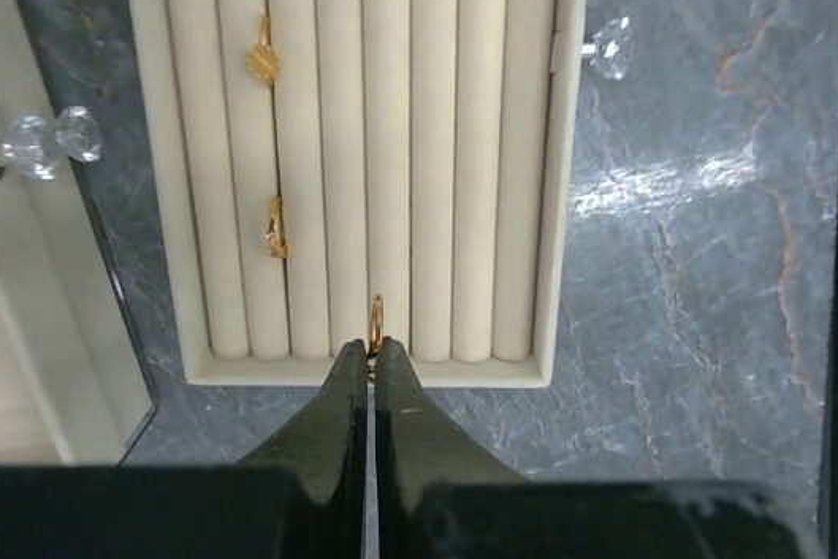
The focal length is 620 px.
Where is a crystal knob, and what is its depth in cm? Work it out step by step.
Pixel: (605, 53)
Edge pixels: (595, 69), (631, 33)
Size in the image = √((631 - 595)² + (69 - 33)²) = 51 px
Physical size ≈ 1.6 cm
Depth = focal length × physical size / size in the image = 620 × 1.6 / 51 = 19.5 cm
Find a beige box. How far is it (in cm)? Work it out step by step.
Pixel: (406, 144)
Edge pixels: (151, 138), (571, 138)
Size in the image = 571 - 151 = 420 px
Physical size ≈ 13.5 cm
Depth = focal length × physical size / size in the image = 620 × 13.5 / 420 = 19.9 cm
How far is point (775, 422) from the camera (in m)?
0.255
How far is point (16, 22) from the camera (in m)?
0.206
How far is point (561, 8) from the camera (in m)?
0.188
